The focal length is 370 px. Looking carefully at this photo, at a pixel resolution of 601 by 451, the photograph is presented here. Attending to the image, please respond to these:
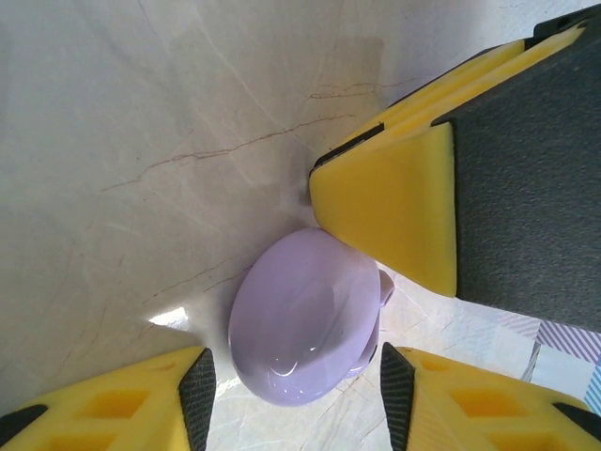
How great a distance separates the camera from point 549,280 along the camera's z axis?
0.066m

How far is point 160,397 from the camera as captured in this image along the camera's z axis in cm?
6.5

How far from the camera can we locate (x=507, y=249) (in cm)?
6.6

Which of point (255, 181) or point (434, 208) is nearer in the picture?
point (434, 208)

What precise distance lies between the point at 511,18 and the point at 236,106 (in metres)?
0.169

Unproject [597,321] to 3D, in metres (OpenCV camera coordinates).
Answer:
(0.055, 0.017, 0.067)

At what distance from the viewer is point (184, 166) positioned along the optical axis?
76mm

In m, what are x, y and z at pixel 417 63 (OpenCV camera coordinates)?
(0.043, -0.057, 0.128)

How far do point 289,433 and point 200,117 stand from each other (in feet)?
0.371

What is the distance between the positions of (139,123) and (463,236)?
63mm

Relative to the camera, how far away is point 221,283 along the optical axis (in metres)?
0.091

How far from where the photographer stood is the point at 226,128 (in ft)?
0.265

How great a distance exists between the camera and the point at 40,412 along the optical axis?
0.201 ft

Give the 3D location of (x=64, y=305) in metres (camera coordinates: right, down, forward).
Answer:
(-0.042, 0.014, 0.066)

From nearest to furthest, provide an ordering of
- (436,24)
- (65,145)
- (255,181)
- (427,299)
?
(65,145) < (255,181) < (436,24) < (427,299)

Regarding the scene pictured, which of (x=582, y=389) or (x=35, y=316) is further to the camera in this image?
(x=582, y=389)

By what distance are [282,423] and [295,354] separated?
5.2 cm

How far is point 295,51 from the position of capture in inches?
3.50

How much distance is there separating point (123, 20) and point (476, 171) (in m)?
0.065

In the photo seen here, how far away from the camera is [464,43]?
0.149 metres

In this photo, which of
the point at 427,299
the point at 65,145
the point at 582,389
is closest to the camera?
the point at 65,145

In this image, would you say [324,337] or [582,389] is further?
[582,389]
